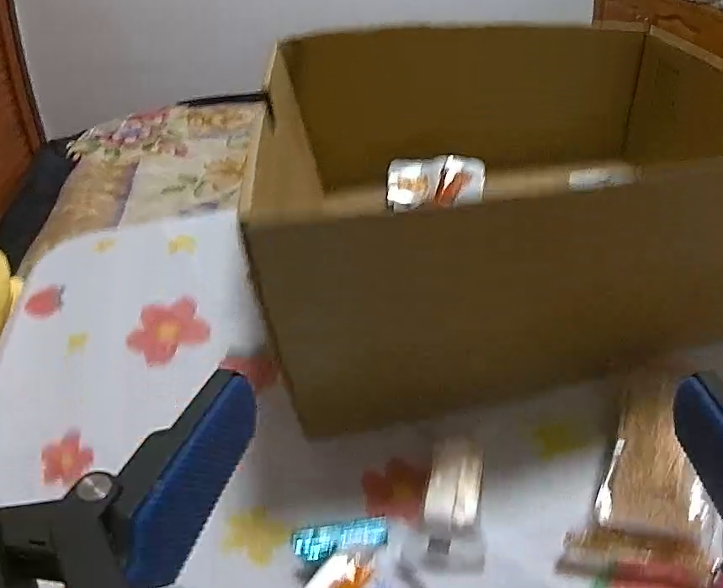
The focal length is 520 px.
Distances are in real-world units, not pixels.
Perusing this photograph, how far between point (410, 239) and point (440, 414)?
0.108 metres

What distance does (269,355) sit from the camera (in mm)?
280

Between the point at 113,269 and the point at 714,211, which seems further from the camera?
the point at 113,269

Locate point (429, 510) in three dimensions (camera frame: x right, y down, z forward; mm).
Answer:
(23, 86, 192)

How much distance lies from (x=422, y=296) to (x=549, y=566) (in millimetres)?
121

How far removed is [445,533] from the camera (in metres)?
0.188

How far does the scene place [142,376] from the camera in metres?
0.275

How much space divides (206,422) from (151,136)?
121.1 cm

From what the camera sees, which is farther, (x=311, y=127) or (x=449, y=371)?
(x=311, y=127)

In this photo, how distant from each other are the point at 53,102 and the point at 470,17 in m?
1.839

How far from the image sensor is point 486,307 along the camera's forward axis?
0.622ft

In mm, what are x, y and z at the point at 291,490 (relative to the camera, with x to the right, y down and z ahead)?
(-34, 87, 219)

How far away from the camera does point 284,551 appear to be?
197 millimetres

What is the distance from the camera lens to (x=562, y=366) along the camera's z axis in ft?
0.747

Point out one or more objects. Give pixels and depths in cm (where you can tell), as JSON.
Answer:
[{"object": "brown cardboard box", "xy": [539, 294], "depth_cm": 19.0}, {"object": "flowered tablecloth", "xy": [135, 328], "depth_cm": 30.4}, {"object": "white packet", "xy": [603, 178]}, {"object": "orange packet", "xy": [438, 180], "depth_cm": 35.1}, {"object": "small beige bar", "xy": [455, 483], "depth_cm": 19.8}, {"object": "brown cracker packet", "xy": [653, 488], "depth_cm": 17.5}]

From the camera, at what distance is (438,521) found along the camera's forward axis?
189 mm

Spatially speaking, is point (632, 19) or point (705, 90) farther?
point (632, 19)

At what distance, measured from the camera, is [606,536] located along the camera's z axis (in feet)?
0.550
